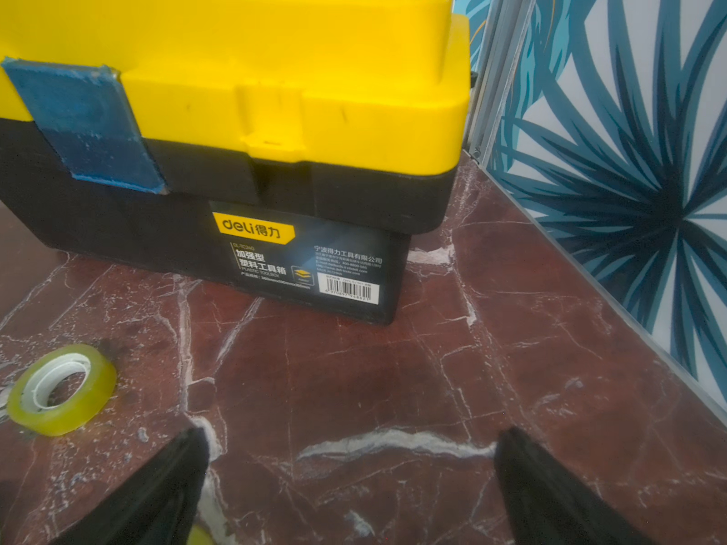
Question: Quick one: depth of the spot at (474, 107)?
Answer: 437 mm.

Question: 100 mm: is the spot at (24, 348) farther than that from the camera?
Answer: Yes.

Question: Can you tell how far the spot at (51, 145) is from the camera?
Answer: 159 mm.

